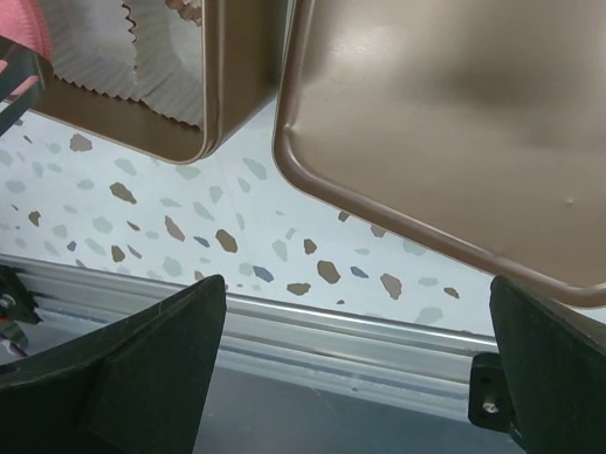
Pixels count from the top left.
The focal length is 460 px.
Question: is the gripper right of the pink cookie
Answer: yes

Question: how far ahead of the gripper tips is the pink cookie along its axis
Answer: About 9.2 cm.

